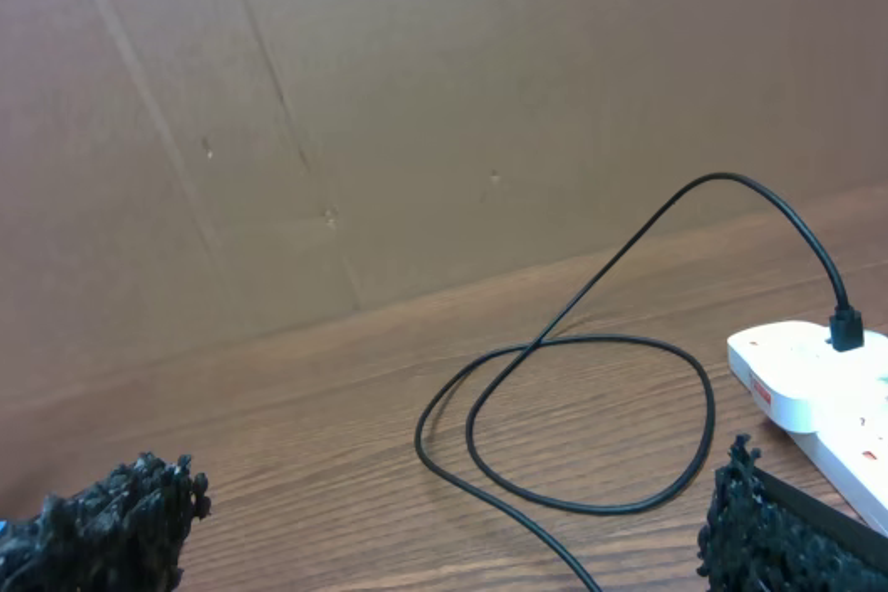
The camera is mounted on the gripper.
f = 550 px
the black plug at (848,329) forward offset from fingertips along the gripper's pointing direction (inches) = 8.1
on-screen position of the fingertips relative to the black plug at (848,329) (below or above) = below
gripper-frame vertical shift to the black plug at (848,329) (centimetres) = down: 8.1
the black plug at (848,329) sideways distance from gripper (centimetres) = right: 22.7
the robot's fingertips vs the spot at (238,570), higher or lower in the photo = higher
